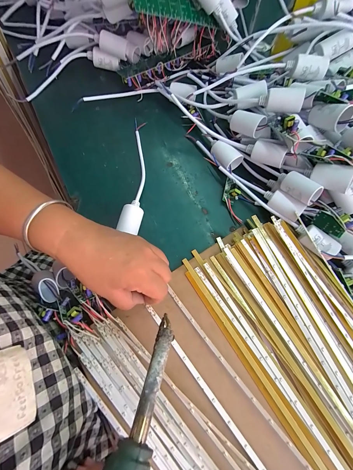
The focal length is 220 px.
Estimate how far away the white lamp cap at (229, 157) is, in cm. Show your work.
Endpoints: (213, 143), (238, 165)
Physical span: about 5.1 cm
Apparent span = sqrt((238 - 213)^2 + (165 - 143)^2) = 33 px
Depth = focal length * physical span / apparent span = 220 * 5.1 / 33 = 34.0 cm
